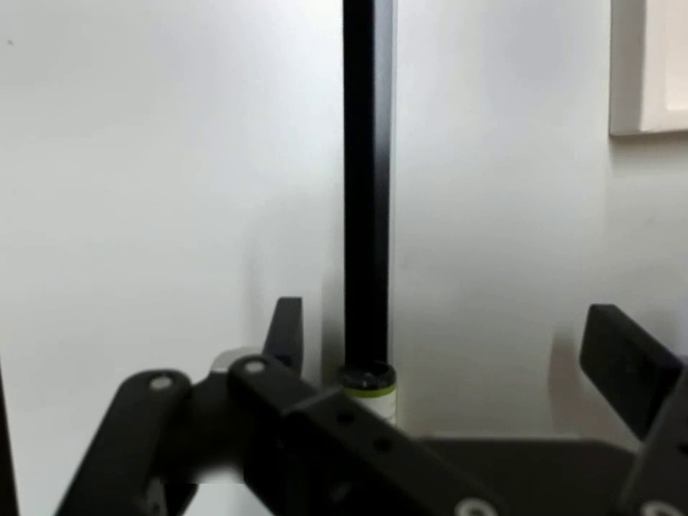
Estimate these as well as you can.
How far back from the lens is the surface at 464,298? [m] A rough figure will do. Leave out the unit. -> 0.21
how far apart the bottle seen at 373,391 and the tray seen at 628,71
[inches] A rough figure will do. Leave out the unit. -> 6
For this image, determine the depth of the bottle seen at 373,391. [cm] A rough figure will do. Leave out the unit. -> 20
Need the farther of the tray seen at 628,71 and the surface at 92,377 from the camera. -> surface at 92,377
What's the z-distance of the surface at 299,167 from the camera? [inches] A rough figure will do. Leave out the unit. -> 8
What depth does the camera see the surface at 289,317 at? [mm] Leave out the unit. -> 141
